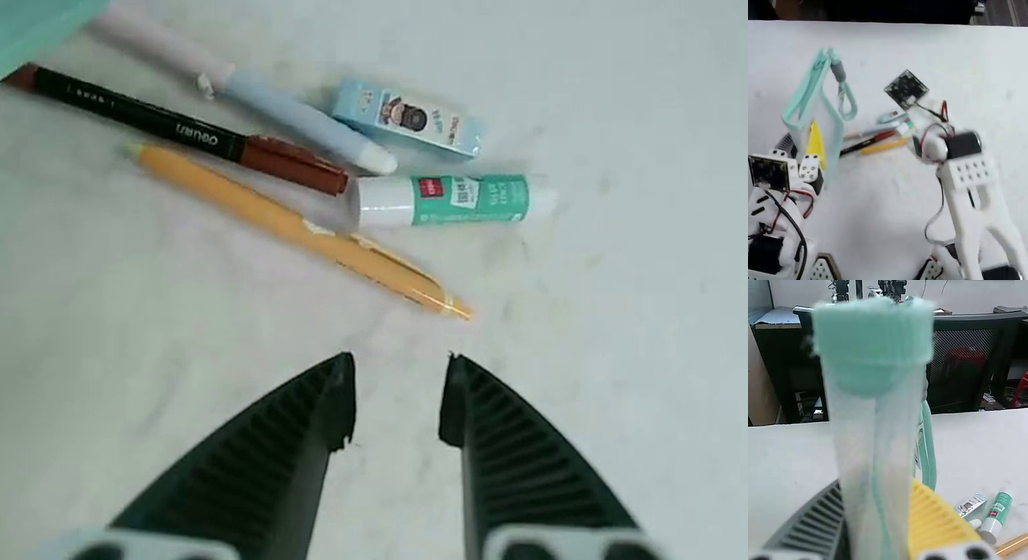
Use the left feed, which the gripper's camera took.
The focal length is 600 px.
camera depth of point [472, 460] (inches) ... 4.0
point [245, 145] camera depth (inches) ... 9.4
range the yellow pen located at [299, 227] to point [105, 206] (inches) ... 2.9
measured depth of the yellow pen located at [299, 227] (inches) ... 9.5
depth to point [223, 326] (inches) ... 9.4
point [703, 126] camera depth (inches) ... 12.1
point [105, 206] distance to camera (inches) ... 9.1
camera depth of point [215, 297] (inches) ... 9.5
